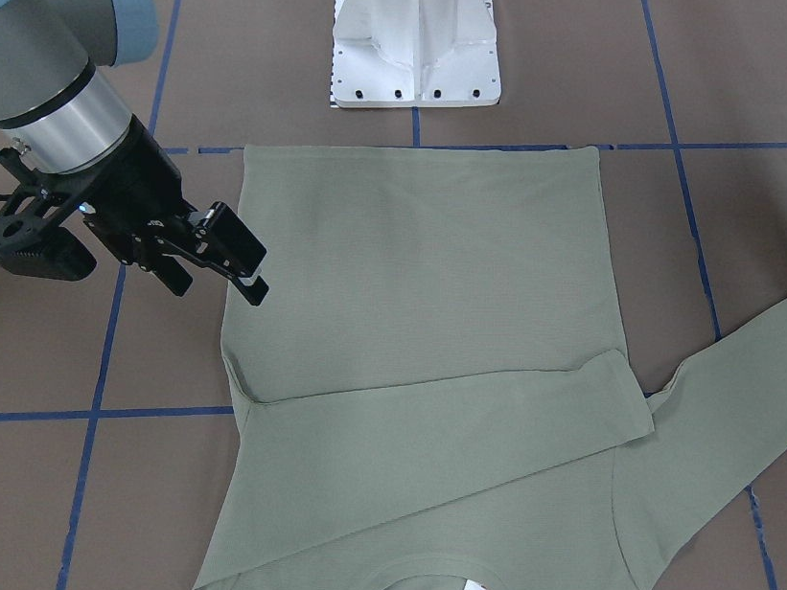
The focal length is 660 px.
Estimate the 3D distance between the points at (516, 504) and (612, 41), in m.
0.79
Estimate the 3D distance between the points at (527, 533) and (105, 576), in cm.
47.5
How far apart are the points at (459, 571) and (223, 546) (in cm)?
26.6
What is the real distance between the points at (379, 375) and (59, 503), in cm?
39.2
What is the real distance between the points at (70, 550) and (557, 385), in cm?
59.6
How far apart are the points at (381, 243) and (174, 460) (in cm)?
38.2
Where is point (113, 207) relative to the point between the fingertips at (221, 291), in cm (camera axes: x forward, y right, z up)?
-12.9, -2.9, 5.5
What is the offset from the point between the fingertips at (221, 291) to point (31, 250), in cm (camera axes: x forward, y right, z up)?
-17.8, -5.5, 1.9
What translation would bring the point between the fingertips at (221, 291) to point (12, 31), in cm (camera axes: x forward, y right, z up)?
-21.2, -4.3, 14.4
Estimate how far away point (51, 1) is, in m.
0.49
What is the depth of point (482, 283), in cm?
91.0
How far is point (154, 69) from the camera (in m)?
1.04
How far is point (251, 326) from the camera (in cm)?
86.4
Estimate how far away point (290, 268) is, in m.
0.90
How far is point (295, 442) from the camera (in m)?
0.80
